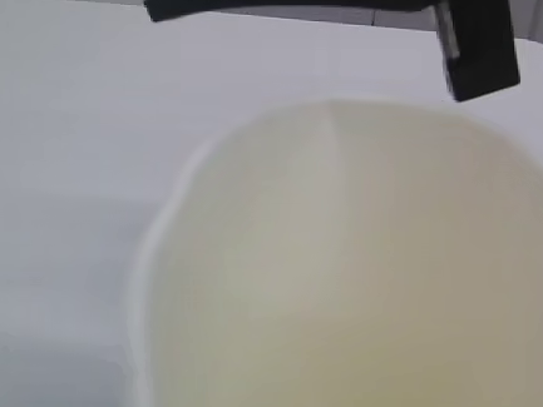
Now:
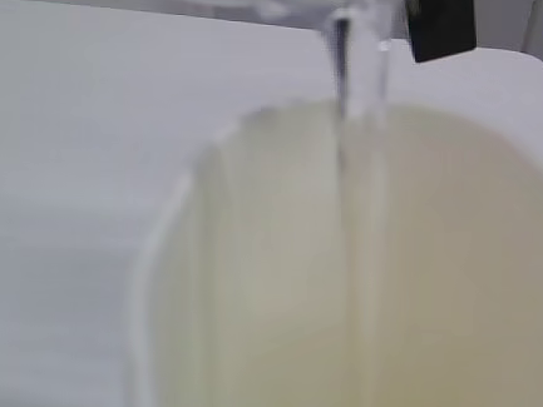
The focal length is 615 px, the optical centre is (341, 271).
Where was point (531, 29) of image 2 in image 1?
[537, 19]
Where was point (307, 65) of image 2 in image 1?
[321, 60]
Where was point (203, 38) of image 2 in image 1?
[218, 35]
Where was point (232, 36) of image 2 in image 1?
[246, 33]
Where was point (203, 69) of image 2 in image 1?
[219, 66]
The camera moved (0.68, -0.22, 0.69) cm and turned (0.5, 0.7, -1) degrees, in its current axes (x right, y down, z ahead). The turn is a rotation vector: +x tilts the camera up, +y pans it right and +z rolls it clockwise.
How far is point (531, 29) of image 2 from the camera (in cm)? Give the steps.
In image 1: (537, 19)
Lens distortion: small
With the camera's turn undone = (537, 19) rotated by (-0.5, -0.7, 1) degrees = (532, 30)
Disparity in x = 532 − 531 = 1 px, too small to triangulate
Depth by eye ≈ 153.5 cm
